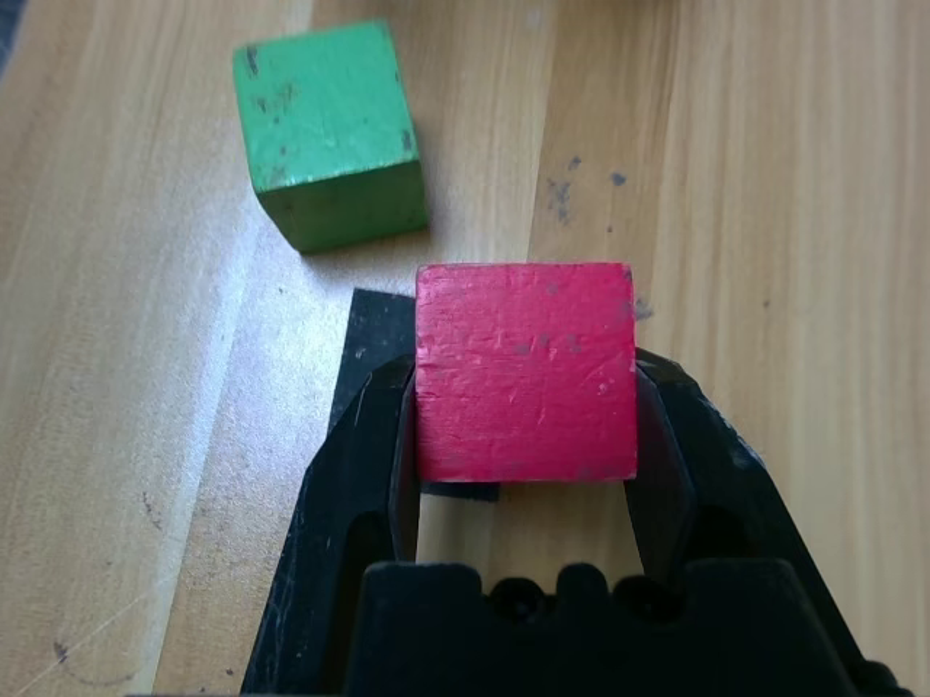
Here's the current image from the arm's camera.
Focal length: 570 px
Would a robot be mistaken if it reported that the red block at (525, 344) appears left of the green block at (327, 127) in the camera image?
Answer: yes
If a person described the green block at (327, 127) as being to the left of the red block at (525, 344) here, did they get it right?
Answer: yes
